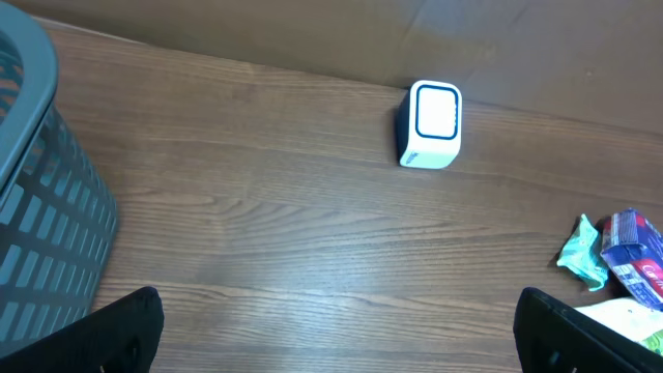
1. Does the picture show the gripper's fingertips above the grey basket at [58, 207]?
no
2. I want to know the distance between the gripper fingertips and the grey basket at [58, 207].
around 30.3 cm
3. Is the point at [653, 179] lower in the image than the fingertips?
no
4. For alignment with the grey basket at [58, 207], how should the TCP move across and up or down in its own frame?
23.6 cm to the left, 6.9 cm down
